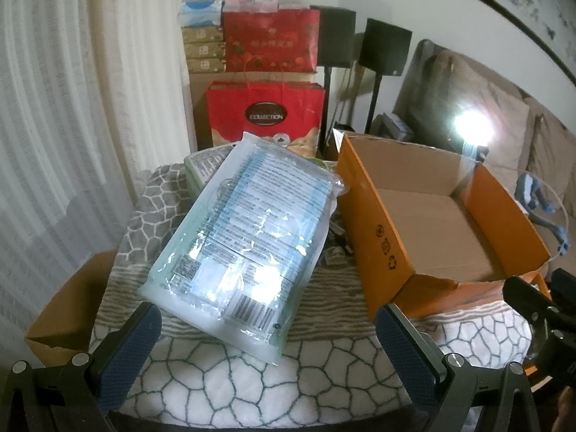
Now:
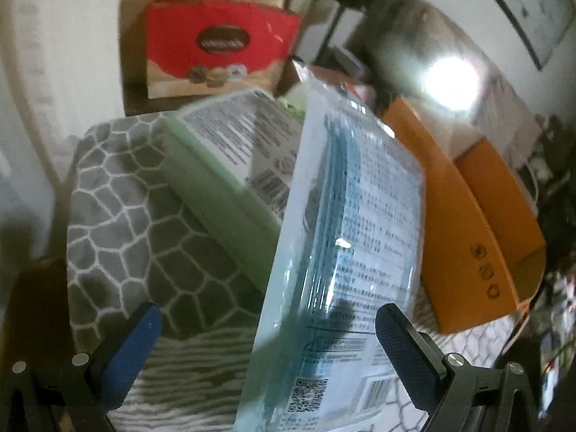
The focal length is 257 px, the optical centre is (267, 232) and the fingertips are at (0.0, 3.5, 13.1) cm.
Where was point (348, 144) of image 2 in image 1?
[253, 160]
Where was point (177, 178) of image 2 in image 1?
[189, 191]
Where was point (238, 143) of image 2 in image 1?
[209, 167]
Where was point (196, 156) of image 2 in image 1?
[192, 175]
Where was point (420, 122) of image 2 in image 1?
[351, 150]
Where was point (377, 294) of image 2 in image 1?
[248, 232]
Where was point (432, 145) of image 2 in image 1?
[356, 164]
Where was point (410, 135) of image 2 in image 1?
[347, 162]
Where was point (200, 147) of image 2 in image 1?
[193, 171]
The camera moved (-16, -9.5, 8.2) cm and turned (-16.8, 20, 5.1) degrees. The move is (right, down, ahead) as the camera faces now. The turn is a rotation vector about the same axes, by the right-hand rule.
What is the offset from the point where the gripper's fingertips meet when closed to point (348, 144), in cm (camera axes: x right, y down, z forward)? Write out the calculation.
Match in image 1: (253, 160)
Lens distortion: small
With the camera's turn undone = (253, 160) rotated by (16.8, -20, -5.1) degrees = (135, 62)
Parallax in x = 135 - 348 = -213 px
Pixels from centre = 135 - 267 = -132 px
Depth = (focal length * move right - pixels from centre * move ahead) / parallax = (257 * (-16) - (-132) * 8.2) / (-213) = (-4112 - (-1082.4)) / (-213) = -3029.6 / (-213) = 14.2 cm
Right of the camera ~ 4.8 cm
Down from the camera ~ -5.3 cm
From the fingertips = (right, down, depth) - fingertips = (4.8, -5.3, 14.2) - (0.0, 3.5, 13.1) = (4.8, -8.8, 1.1) cm
If I closed now, would that point be between the fingertips? no
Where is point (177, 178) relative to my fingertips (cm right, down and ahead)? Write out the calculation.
Match in image 1: (189, 191)
Lens distortion: small
With the camera's turn undone = (189, 191) rotated by (16.8, -20, -5.1) degrees = (49, 103)
Parallax in x = 49 - 177 = -128 px
Pixels from centre = 49 - 267 = -218 px
Depth = (focal length * move right - pixels from centre * move ahead) / parallax = (257 * (-16) - (-218) * 8.2) / (-128) = (-4112 - (-1787.6)) / (-128) = -2324.4 / (-128) = 18.2 cm
Right of the camera ~ -6.8 cm
Down from the camera ~ -4.0 cm
From the fingertips = (right, down, depth) - fingertips = (-6.8, -4.0, 18.2) - (0.0, 3.5, 13.1) = (-6.8, -7.5, 5.1) cm
If I closed now, would that point be between the fingertips? no
